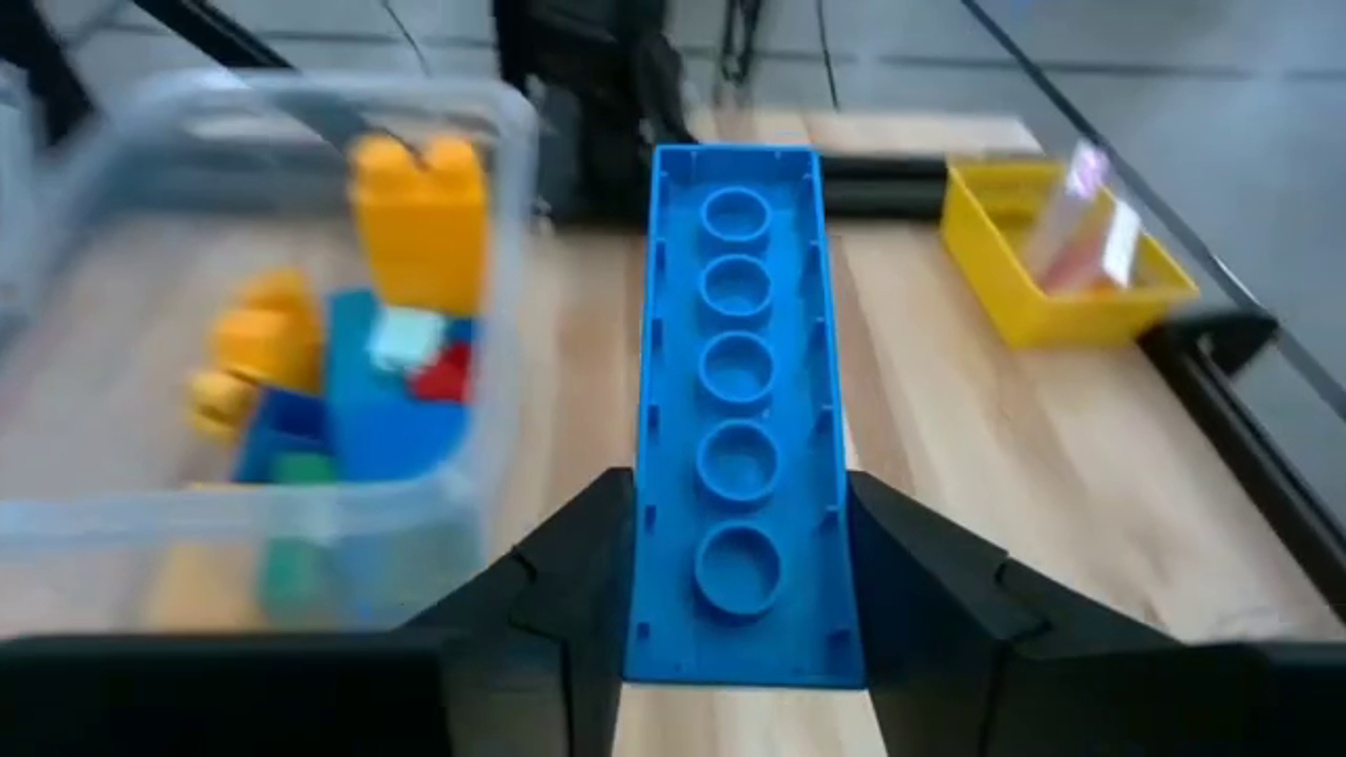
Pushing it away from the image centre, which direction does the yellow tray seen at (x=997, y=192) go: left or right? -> right
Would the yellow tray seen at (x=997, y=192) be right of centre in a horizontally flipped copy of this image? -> no
